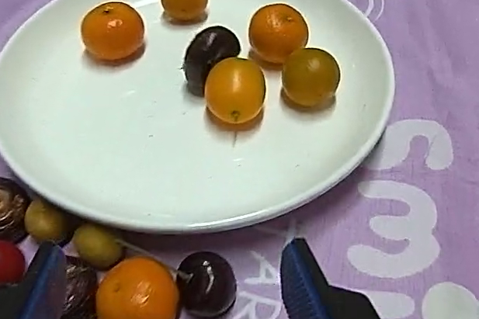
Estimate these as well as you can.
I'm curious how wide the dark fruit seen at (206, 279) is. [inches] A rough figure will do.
Around 1 in across.
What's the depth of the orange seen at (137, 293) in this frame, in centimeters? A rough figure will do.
The camera is 19 cm from the orange seen at (137, 293).
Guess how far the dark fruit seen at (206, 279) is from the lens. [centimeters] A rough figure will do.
I'd estimate 20 cm.
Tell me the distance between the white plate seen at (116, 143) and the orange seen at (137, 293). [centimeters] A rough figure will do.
Around 11 cm, point to point.
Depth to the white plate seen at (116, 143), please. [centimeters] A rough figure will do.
29 cm, roughly.
